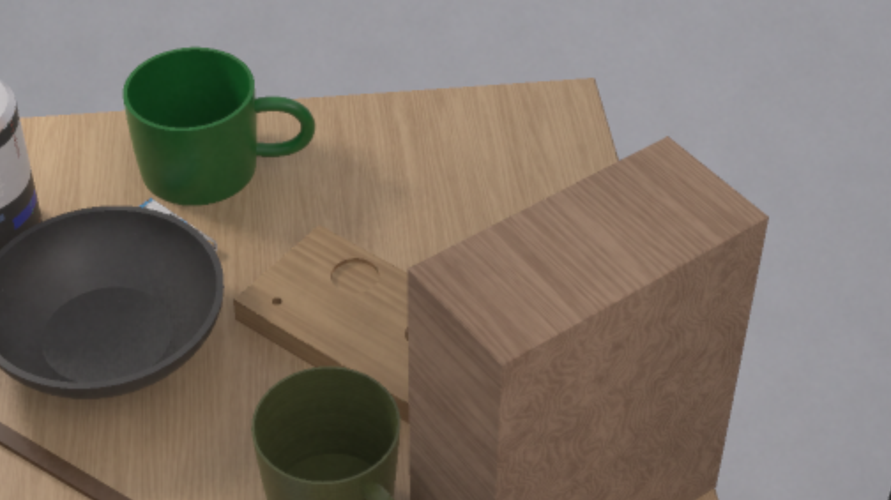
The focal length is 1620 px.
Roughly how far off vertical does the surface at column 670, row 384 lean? ~0 degrees
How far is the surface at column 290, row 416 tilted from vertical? ~4 degrees
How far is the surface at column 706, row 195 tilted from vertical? ~90 degrees
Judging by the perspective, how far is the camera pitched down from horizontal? ~45 degrees
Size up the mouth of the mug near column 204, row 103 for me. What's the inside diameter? ~8.0 centimeters
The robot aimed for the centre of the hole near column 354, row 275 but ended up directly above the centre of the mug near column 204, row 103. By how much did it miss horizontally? ~16.4 centimeters
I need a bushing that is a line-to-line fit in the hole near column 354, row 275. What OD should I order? ~3.0 centimeters
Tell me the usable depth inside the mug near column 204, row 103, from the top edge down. ~6.4 centimeters
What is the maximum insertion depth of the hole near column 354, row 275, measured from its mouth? ~0.3 centimeters
